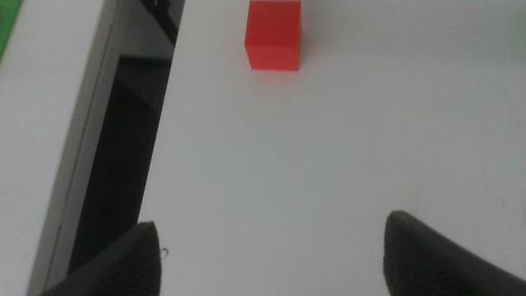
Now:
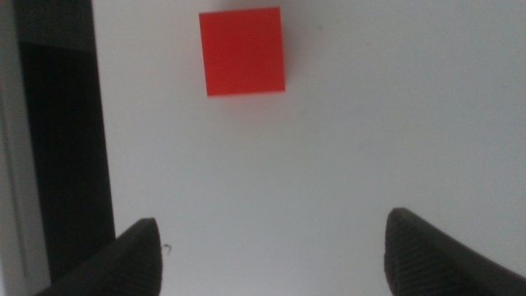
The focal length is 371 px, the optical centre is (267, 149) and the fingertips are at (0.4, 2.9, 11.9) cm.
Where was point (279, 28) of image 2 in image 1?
[299, 17]
